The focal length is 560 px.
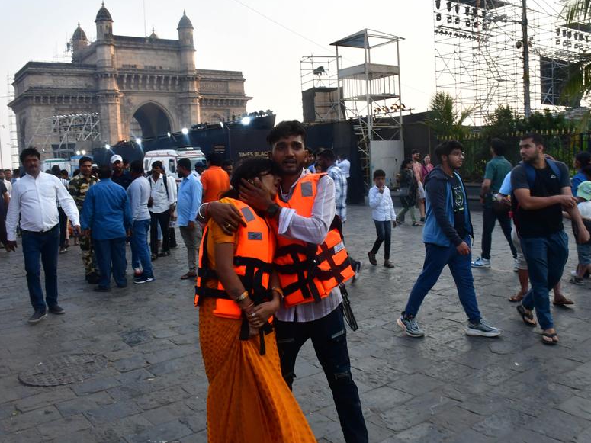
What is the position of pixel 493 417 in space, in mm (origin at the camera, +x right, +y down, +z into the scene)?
(1232, 1217, 3496)

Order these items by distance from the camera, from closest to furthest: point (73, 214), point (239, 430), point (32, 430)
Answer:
point (239, 430) < point (32, 430) < point (73, 214)

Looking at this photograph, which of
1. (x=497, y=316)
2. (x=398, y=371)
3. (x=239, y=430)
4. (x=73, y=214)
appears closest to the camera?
(x=239, y=430)

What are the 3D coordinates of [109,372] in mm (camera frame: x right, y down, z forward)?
(-1511, 1226, 4563)

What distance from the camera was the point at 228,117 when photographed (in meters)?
62.7

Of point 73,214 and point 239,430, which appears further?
point 73,214

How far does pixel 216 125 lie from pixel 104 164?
1824 cm

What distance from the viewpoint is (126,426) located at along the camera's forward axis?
140 inches

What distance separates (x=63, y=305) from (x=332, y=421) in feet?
15.4

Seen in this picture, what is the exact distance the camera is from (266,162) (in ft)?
8.68

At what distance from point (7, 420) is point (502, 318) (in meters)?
4.38

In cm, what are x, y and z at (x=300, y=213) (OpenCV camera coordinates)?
(2, -4, 270)

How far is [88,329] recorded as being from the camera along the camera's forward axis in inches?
233

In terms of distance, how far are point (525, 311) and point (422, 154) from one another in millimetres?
14091

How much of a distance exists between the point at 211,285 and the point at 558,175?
11.7 ft

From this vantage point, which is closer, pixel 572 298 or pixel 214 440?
pixel 214 440

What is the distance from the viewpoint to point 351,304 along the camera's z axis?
20.9 ft

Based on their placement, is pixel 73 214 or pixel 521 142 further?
pixel 73 214

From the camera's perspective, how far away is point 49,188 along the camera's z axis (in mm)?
6486

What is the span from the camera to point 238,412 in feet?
7.99

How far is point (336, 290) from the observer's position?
2902mm

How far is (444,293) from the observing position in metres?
6.69

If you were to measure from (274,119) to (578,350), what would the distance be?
70.7ft
